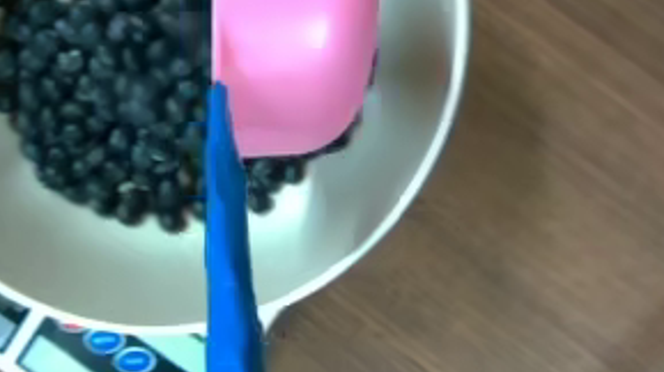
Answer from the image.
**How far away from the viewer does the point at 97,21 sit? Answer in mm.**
About 234 millimeters.

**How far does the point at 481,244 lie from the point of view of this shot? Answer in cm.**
About 30.7 centimeters.

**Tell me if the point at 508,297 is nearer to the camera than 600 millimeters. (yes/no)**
Yes.

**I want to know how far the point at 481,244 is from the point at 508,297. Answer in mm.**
About 24 millimeters.

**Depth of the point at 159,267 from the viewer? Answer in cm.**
About 23.9 centimeters.

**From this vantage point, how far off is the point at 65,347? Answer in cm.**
About 28.3 centimeters.

